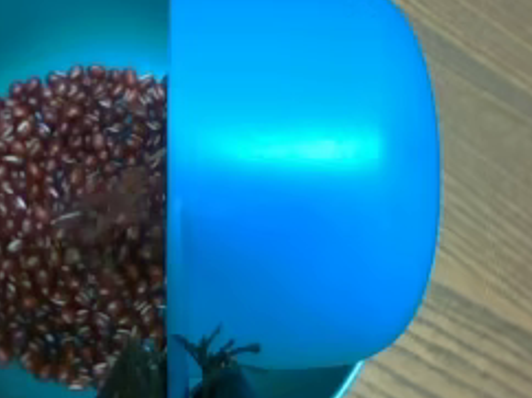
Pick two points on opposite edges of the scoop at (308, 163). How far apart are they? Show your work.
Physical size ≈ 4.2 cm
Endpoints: (170, 163), (438, 163)
Size in the image = 438 − 170 = 268 px
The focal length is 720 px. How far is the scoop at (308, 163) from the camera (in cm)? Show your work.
Depth = focal length × physical size / size in the image = 720 × 4.2 / 268 = 11.3 cm
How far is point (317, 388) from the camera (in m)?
0.209
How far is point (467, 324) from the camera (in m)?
0.321
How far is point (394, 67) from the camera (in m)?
0.113
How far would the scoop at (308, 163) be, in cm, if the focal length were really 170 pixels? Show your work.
Depth = focal length × physical size / size in the image = 170 × 4.2 / 268 = 2.7 cm
